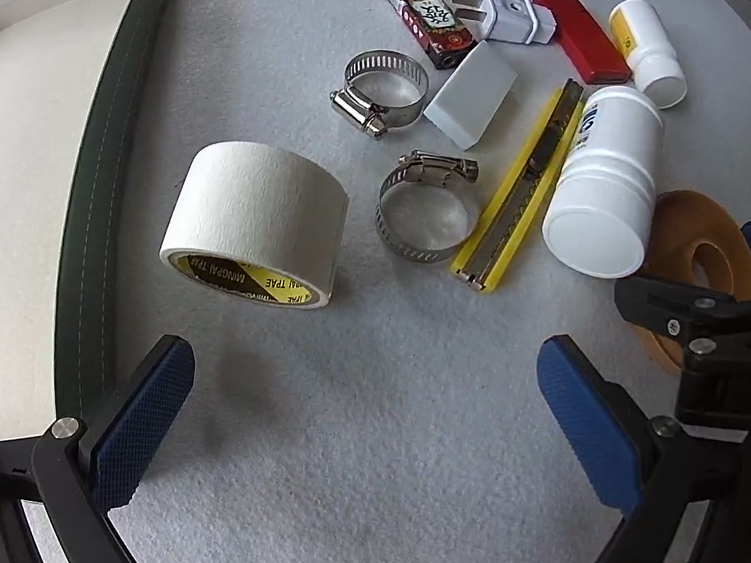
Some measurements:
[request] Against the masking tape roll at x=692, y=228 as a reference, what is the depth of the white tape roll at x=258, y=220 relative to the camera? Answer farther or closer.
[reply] closer
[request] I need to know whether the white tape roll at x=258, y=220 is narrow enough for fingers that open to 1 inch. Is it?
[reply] nope
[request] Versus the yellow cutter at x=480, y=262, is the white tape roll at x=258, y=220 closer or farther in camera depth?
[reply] closer
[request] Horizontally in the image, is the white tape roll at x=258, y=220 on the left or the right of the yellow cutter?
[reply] left
